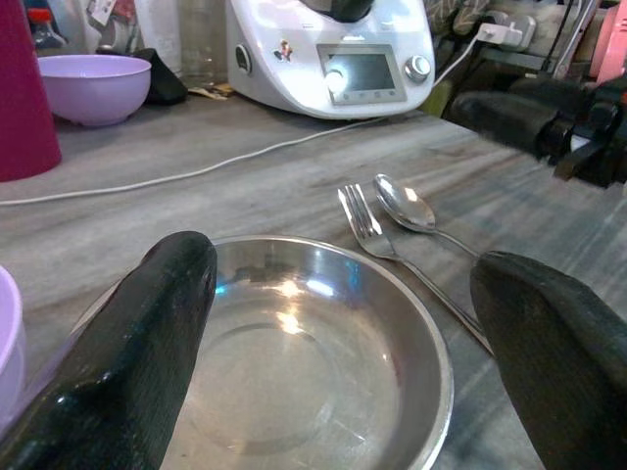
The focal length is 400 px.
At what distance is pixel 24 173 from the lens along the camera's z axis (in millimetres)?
348

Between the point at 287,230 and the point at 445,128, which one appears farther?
the point at 445,128

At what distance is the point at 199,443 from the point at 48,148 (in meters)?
0.33

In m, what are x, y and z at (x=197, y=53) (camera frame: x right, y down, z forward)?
(-0.194, -0.294, 0.637)

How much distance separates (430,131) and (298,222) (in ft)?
1.08

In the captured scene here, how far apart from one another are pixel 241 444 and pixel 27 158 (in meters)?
0.33

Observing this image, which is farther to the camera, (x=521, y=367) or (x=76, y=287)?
(x=76, y=287)

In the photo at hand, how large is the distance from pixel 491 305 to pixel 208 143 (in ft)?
1.36

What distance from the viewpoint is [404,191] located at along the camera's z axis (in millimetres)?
332

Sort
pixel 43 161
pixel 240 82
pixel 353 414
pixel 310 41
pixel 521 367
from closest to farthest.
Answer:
pixel 521 367 < pixel 353 414 < pixel 43 161 < pixel 310 41 < pixel 240 82

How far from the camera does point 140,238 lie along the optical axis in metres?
0.28

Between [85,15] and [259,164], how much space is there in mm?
366

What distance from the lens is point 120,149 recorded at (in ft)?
1.37

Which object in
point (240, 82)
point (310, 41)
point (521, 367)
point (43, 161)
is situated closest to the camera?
point (521, 367)

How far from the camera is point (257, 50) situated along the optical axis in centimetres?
47.9

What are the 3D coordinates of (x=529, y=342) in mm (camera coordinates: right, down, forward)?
(42, 21, 77)

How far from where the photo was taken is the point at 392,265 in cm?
27.4

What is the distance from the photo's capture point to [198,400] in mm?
175

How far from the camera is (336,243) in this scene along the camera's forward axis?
11.54 inches

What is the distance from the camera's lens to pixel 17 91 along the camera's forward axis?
12.71 inches

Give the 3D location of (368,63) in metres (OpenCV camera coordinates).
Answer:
(0.072, -0.235, 0.541)

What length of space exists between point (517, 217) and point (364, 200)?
137 millimetres

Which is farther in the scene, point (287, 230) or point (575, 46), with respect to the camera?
point (575, 46)
